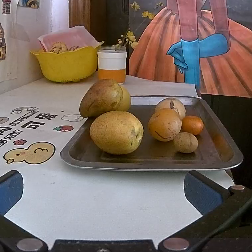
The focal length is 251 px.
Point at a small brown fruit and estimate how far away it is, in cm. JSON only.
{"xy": [185, 142], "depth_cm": 28.0}
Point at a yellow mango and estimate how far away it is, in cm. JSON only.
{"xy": [116, 132], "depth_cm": 27.4}
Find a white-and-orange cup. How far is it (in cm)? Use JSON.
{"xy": [112, 67], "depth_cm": 67.1}
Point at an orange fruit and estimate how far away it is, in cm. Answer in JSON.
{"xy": [164, 129], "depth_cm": 31.0}
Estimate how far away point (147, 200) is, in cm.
21.2
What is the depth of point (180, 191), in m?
0.222
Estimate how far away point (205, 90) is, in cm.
96.2
